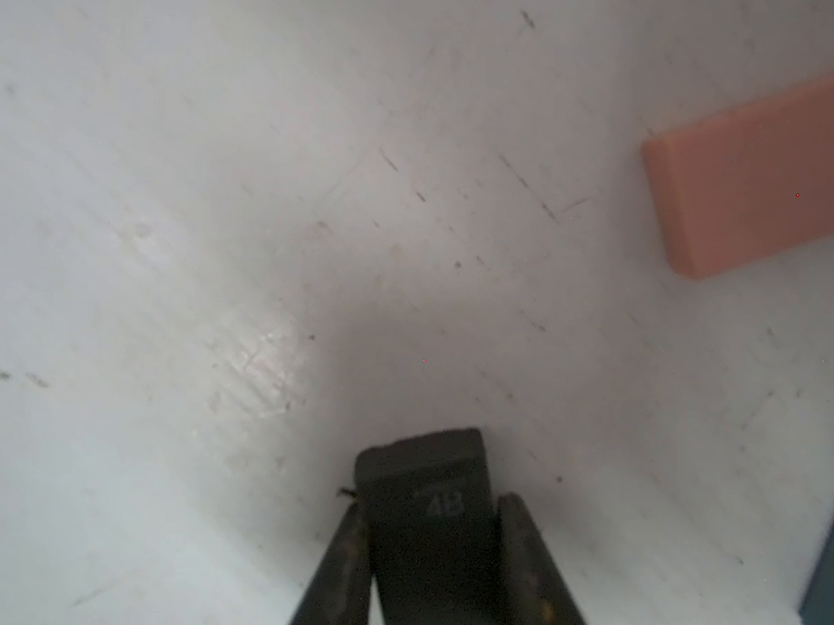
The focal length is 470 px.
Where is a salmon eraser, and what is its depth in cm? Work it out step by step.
Pixel: (819, 158)
Opposite edges: (772, 95), (821, 236)
Apparent span = √((821 − 772)² + (236 − 95)²) = 149 px
True span ≈ 2.3 cm
Distance from the camera = focal length × true span / apparent span = 470 × 2.3 / 149 = 7.3 cm
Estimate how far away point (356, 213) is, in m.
0.08
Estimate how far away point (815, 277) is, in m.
0.08
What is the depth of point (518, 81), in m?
0.08
